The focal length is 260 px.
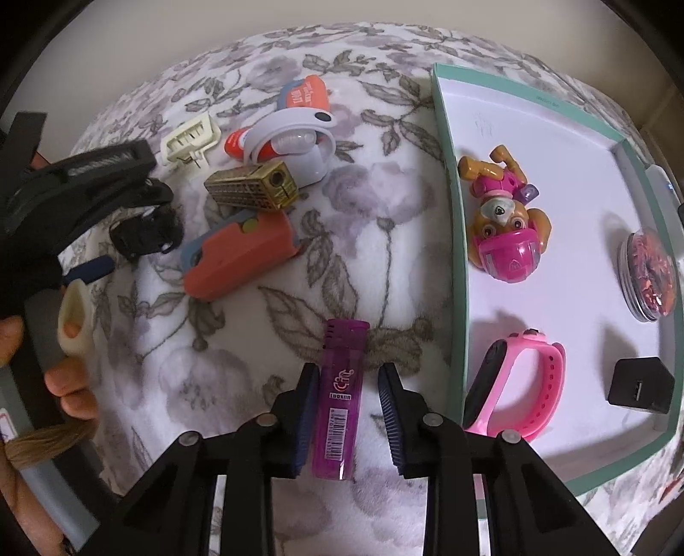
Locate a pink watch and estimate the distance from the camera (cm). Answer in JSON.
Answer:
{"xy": [526, 385], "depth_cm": 10.9}

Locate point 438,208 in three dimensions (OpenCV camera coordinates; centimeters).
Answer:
(5.3, -5.4, 13.8)

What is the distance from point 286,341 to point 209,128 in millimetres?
172

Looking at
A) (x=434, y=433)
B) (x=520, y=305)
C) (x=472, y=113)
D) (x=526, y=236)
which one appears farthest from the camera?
(x=472, y=113)

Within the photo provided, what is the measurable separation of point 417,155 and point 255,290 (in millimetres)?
131

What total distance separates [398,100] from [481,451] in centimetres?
22.7

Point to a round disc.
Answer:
(650, 274)

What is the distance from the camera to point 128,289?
154 mm

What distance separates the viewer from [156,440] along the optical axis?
0.415 ft

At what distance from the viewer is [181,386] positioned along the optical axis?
13.3cm

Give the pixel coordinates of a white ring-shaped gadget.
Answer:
[299, 141]

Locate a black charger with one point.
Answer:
(639,385)

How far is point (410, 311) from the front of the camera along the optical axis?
0.128 m

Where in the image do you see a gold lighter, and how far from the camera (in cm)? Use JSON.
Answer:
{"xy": [252, 190], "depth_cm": 11.1}

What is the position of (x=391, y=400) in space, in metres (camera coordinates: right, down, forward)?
(0.016, 0.036, 0.090)

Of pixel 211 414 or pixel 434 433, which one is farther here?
pixel 211 414

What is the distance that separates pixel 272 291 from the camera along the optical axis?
13.9 cm

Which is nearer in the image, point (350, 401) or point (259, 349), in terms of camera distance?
point (350, 401)

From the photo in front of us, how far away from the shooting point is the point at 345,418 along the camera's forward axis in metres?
0.110

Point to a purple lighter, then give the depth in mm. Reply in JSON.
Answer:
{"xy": [340, 398], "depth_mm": 112}

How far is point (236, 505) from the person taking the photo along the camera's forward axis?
0.138 ft

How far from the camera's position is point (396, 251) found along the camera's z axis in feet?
0.445

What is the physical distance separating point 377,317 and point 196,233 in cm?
13.2
